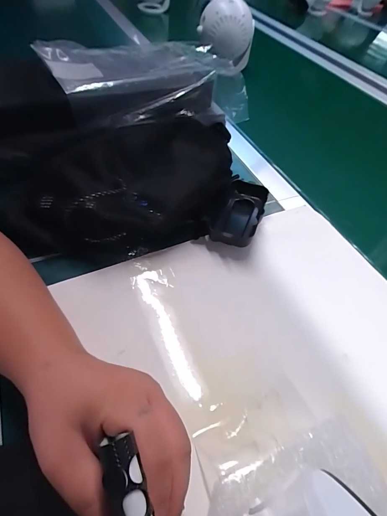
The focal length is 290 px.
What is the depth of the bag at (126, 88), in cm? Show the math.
Endpoints: (57, 82), (245, 82)
Physical span ≈ 26.6 cm
Span in the image = 245 − 57 = 188 px
Depth = focal length × physical span ÷ span in the image = 290 × 26.6 ÷ 188 = 41.0 cm
